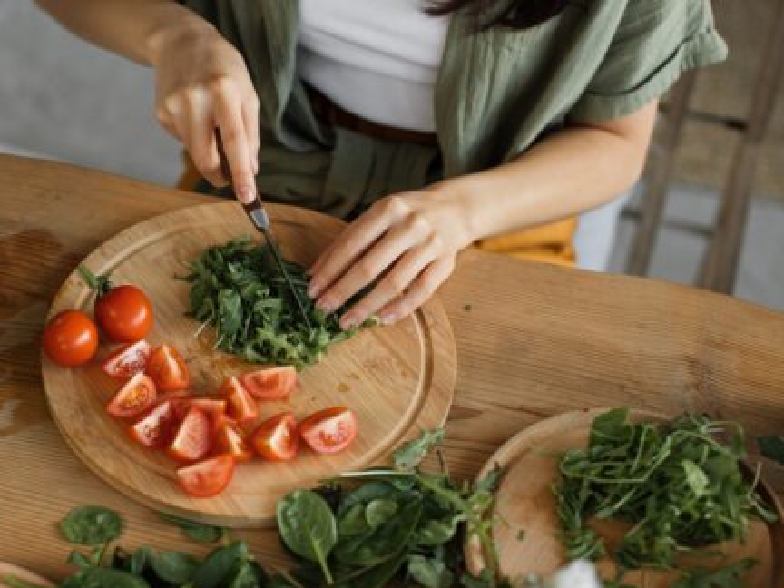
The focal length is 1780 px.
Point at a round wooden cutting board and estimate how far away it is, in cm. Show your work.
Position in the image: (340, 378)
Opposite edges: (46, 360), (452, 385)
Size in pixels = √((452 - 46)² + (385 - 360)²) = 407 px
Real size ≈ 32.0 cm
Depth = focal length × real size / size in pixels = 1780 × 32.0 / 407 = 140.0 cm
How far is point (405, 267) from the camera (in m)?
1.432
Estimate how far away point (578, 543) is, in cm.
127.6
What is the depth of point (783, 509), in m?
1.318
